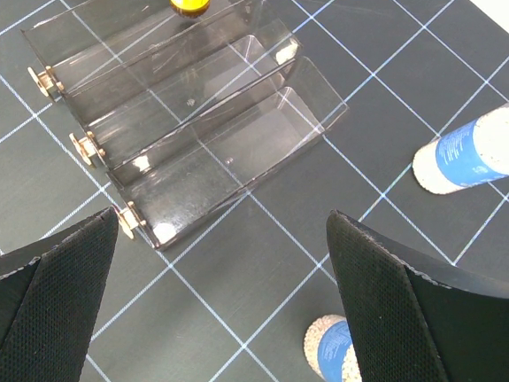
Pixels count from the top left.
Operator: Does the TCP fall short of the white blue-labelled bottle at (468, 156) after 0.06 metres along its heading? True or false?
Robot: True.
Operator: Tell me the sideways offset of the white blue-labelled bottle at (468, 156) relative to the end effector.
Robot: Right: 22.3 centimetres.
